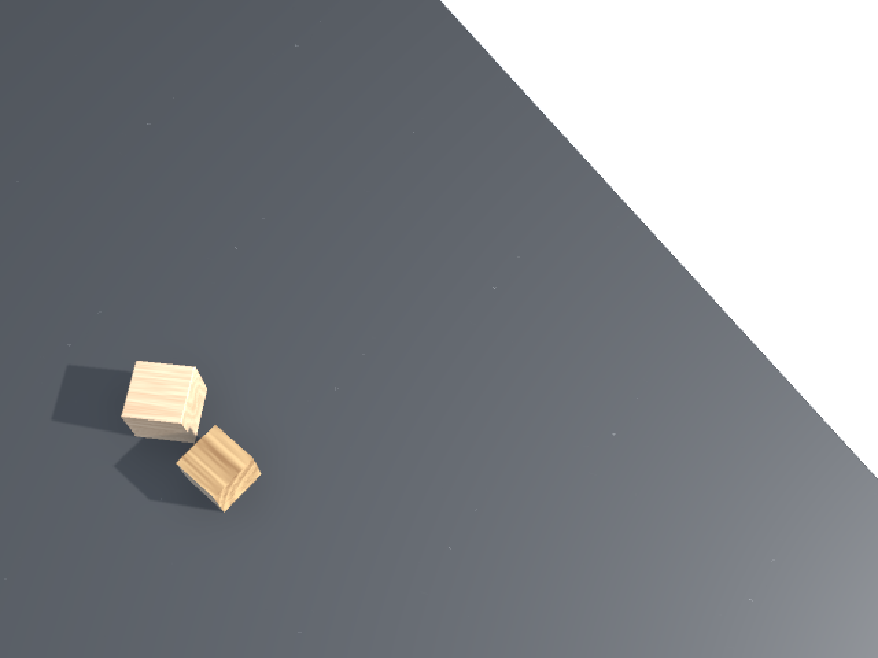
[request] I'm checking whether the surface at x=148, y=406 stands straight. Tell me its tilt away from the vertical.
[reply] 90 degrees
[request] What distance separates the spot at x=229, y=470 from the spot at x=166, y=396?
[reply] 74 mm
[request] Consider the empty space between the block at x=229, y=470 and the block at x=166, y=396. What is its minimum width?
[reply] 17 mm
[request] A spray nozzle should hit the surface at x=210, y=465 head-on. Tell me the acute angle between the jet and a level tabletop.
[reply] 90 degrees
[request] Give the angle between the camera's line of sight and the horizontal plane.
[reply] 65 degrees
